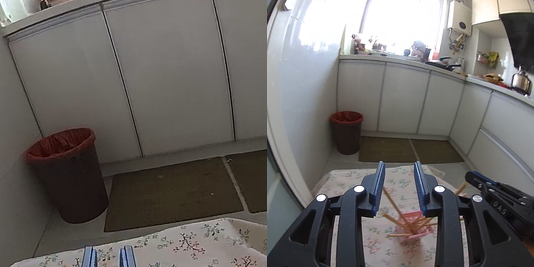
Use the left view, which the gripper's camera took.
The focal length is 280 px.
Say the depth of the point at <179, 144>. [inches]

Roughly 46.4 inches.

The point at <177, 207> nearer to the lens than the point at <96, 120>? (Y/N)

Y.

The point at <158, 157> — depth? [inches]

Roughly 48.0 inches.

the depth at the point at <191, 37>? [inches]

Roughly 39.2 inches.

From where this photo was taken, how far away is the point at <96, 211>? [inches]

Roughly 40.8 inches.

